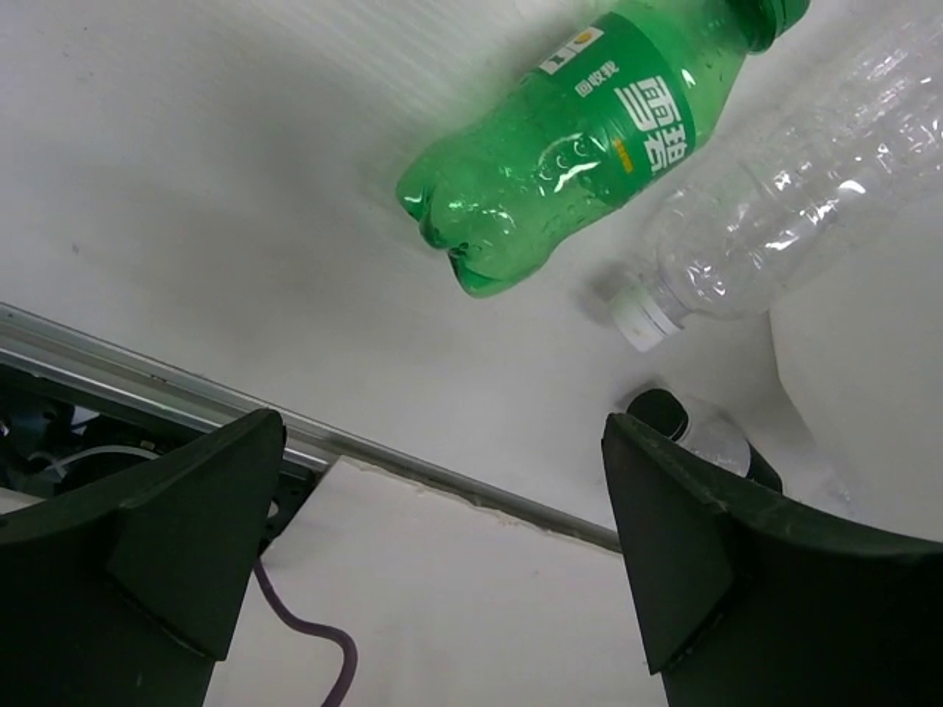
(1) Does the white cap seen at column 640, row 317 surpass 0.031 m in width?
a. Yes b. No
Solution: b.
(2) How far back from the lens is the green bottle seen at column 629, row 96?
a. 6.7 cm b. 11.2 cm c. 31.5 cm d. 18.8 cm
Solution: d.
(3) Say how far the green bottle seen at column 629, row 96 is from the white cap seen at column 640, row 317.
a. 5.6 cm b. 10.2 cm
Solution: b.
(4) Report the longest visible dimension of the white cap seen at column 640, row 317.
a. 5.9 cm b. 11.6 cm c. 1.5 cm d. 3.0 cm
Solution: d.
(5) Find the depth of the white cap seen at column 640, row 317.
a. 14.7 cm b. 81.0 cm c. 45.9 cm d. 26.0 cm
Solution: d.
